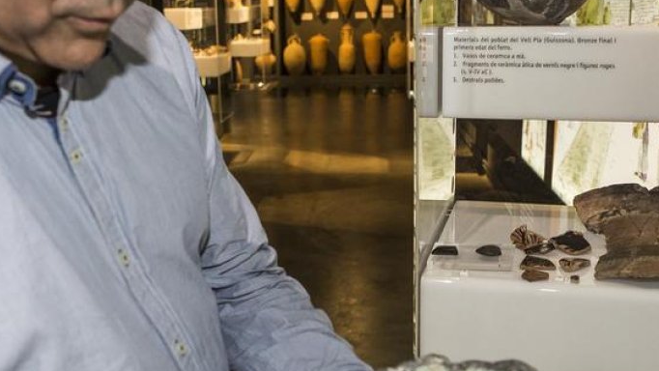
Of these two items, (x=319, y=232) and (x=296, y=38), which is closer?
(x=319, y=232)

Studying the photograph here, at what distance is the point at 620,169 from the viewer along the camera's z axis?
177 cm

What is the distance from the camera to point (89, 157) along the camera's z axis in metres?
0.84

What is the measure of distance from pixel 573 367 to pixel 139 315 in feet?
3.01

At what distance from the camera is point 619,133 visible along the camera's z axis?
179 centimetres

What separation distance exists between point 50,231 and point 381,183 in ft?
15.6

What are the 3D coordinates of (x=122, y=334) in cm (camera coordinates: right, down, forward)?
(-23, 16, 79)

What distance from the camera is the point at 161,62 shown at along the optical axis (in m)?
1.00

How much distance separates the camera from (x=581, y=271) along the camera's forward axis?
4.65ft

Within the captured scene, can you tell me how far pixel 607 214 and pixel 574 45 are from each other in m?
0.44

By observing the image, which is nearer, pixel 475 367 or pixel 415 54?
pixel 475 367

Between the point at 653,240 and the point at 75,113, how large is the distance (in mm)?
1152

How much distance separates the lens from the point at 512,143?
5.70ft

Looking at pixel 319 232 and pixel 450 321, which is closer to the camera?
pixel 450 321

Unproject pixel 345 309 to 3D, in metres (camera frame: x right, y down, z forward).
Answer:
(0.08, 0.59, 3.44)

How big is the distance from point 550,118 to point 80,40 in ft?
2.98

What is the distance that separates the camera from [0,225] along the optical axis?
0.71 m

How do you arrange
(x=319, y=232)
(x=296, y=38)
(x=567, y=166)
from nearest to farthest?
1. (x=567, y=166)
2. (x=319, y=232)
3. (x=296, y=38)

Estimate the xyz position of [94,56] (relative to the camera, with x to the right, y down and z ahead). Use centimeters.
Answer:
(-26, -14, 78)

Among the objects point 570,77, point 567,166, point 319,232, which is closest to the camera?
point 570,77

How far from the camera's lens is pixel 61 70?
0.84 metres

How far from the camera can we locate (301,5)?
423 inches

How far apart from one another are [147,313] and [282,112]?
308 inches
